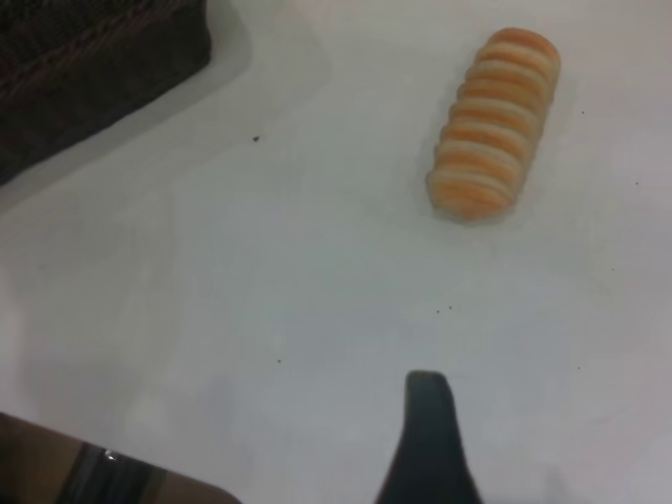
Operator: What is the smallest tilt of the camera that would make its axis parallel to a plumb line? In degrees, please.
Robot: 21 deg
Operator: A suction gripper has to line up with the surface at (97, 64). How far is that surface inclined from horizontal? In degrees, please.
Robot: 87 deg
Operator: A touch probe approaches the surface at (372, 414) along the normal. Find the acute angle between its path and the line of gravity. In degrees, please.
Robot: 0 deg
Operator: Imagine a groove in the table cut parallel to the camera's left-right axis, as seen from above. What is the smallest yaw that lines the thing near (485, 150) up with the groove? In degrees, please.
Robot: 67 deg
